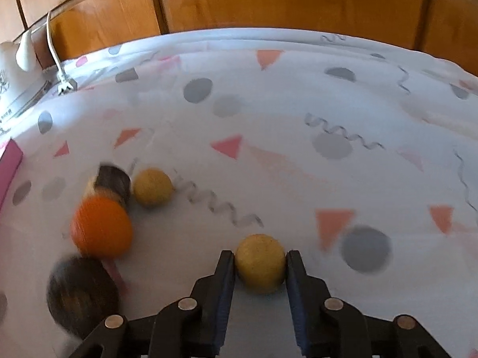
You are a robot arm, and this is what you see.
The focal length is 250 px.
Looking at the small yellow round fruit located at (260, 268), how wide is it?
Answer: Maybe 0.023 m.
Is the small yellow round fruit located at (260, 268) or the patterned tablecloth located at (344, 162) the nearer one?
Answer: Looks like the small yellow round fruit.
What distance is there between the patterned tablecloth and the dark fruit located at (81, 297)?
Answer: approx 0.179 m
